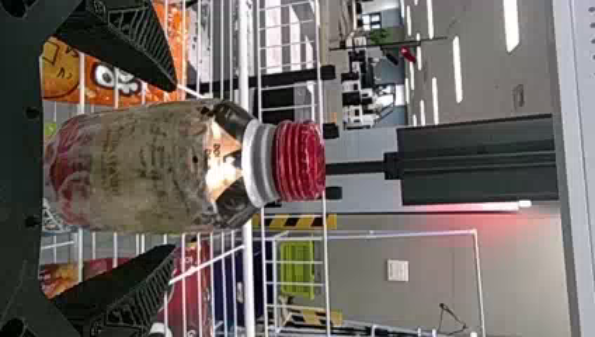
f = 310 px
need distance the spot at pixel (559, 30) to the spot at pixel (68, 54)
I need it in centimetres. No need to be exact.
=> Best guess: 53 centimeters.
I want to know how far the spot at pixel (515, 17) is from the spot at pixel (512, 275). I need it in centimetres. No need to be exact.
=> The distance is about 313 centimeters.
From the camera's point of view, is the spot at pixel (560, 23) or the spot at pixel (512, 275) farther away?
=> The spot at pixel (512, 275) sits farther back.
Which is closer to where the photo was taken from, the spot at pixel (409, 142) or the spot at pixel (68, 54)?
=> It looks like the spot at pixel (68, 54) is nearer.
